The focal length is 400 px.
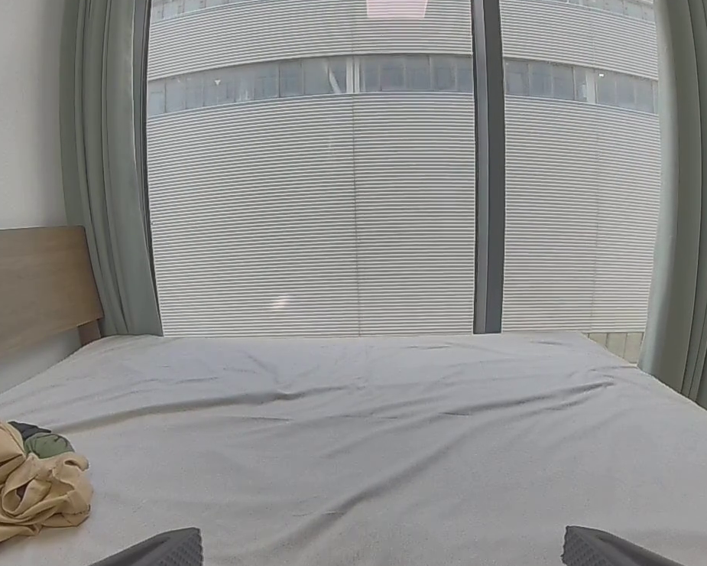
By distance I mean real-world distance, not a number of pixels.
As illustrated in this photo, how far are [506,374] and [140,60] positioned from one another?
1889 mm

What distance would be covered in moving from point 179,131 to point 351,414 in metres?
1.400

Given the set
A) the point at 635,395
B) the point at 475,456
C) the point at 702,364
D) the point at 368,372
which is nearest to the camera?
the point at 475,456

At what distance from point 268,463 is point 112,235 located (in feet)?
4.173

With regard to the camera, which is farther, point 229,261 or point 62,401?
point 229,261

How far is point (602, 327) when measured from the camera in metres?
1.442

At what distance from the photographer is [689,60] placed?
3.782 feet

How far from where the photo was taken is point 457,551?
0.408 m

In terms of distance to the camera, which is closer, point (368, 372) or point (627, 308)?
point (368, 372)

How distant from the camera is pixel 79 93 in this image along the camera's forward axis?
1.394m

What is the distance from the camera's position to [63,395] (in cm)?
93.1

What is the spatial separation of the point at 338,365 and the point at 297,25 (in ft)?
4.468

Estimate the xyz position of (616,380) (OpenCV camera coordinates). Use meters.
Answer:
(0.704, 0.247, 0.910)

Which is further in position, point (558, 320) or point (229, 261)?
point (229, 261)

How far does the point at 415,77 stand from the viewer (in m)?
1.503

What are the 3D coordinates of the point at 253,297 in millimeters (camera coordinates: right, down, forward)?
(-413, 54, 1625)

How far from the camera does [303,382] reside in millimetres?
1015

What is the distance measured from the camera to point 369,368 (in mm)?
1113

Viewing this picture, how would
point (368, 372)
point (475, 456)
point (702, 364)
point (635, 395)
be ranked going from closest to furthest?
point (475, 456)
point (635, 395)
point (368, 372)
point (702, 364)

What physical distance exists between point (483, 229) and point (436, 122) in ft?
1.523

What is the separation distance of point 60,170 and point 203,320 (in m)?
0.896

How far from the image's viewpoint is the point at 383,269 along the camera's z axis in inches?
62.60

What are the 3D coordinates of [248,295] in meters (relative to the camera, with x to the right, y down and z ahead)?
(-0.436, 0.047, 1.625)
